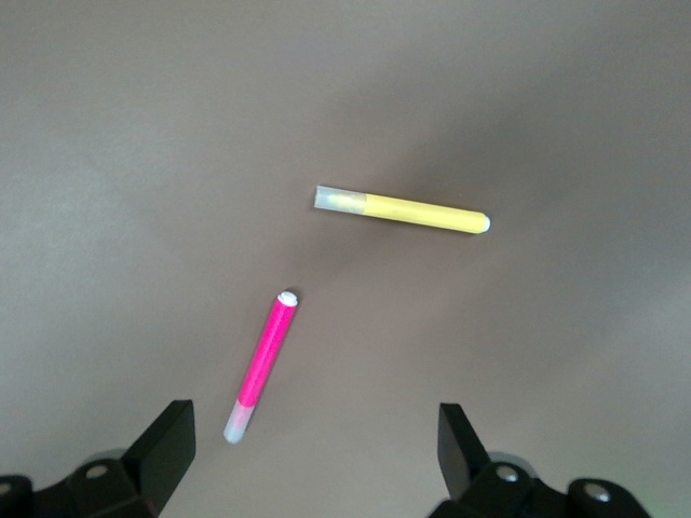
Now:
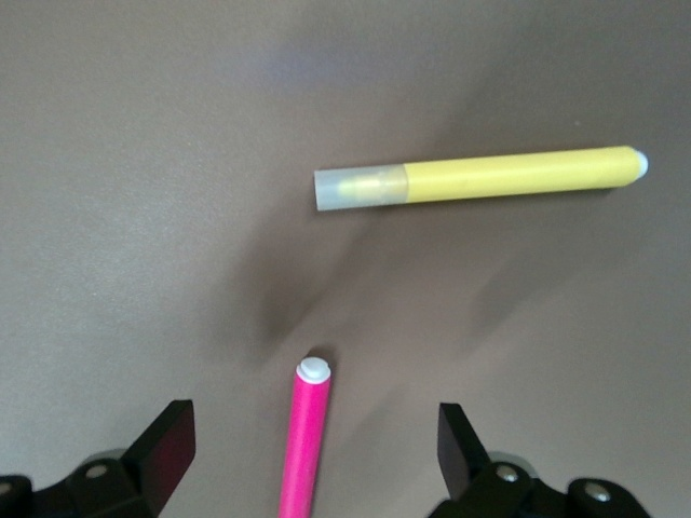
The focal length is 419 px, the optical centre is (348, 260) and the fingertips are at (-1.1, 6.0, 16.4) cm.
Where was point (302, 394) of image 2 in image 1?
[278, 309]
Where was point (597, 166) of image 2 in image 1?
[465, 219]
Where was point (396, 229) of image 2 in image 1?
[354, 227]
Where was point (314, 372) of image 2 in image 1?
[288, 299]
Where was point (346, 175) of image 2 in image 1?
[334, 191]
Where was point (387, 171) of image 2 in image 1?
[356, 194]
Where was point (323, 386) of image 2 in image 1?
[291, 309]
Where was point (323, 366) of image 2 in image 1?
[294, 298]
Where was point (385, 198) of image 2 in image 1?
[352, 209]
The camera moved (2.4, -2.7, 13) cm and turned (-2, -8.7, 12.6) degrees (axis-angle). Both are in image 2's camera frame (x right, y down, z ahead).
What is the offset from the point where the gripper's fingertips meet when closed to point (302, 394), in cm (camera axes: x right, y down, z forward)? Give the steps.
Same point in image 1: (278, 309)
Lens distortion: small
With the camera's turn undone = (278, 309) rotated by (2, 8.7, -12.6) degrees = (352, 301)
Parallax in y = 301 - 394 = -93 px
Pixels from centre = 301 - 260 = 41 px
Depth = (focal length * move down - pixels from centre * move ahead) / parallax = (419 * (-2.7) - 41 * 13) / (-93) = (-1131.3 - 533) / (-93) = -1664.3 / (-93) = 17.9 cm
Right of the camera = (x - centre x) * depth / focal length = (302 - 348) * 17.9 / 419 = -2.0 cm
Down from the camera = (y - centre y) * depth / focal length = (394 - 260) * 17.9 / 419 = 5.7 cm
From the fingertips = (right, down, depth) - fingertips = (-2.0, 5.7, 17.9) - (-1.1, 6.0, 16.4) = (-0.9, -0.3, 1.5) cm
Would the fingertips close on that exact spot? maybe
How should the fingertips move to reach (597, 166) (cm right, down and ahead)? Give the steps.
Same point in image 1: (465, 219)
Lens distortion: small
With the camera's turn undone = (465, 219) rotated by (2, 8.7, -12.6) degrees = (523, 168)
Parallax in x = 523 - 597 = -74 px
Pixels from centre = 523 - 348 = 175 px
Depth = (focal length * move right - pixels from centre * move ahead) / parallax = (419 * 2.4 - 175 * 13) / (-74) = (1005.6 - 2275) / (-74) = -1269.4 / (-74) = 17.2 cm
Right of the camera ≈ 10.4 cm
Down from the camera ≈ -3.9 cm
From the fingertips = (right, down, depth) - fingertips = (10.4, -3.9, 17.2) - (-1.1, 6.0, 16.4) = (11.5, -9.9, 0.8) cm
Would the fingertips close on that exact spot? no
